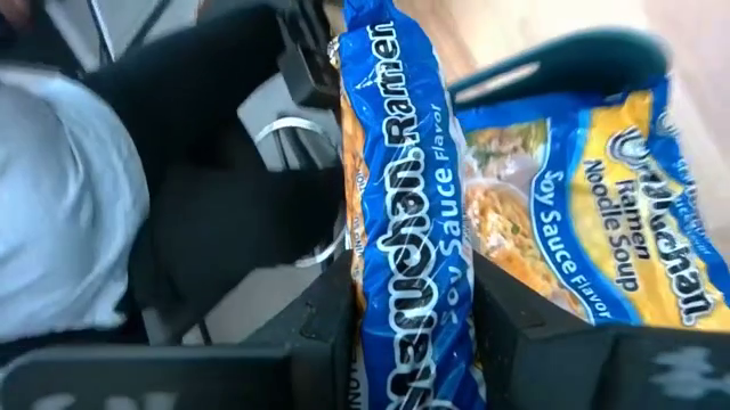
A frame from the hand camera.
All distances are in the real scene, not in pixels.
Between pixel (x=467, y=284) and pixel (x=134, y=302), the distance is 70.6 centimetres.
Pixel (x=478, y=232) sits 20.7 centimetres from the camera.
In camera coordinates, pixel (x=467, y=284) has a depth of 7.7 centimetres.
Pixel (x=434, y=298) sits 7.3 centimetres from the camera.
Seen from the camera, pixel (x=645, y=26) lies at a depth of 21.7 centimetres.
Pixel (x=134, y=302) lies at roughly 62.7 centimetres from the camera.
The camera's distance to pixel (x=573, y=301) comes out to 18.1 centimetres.
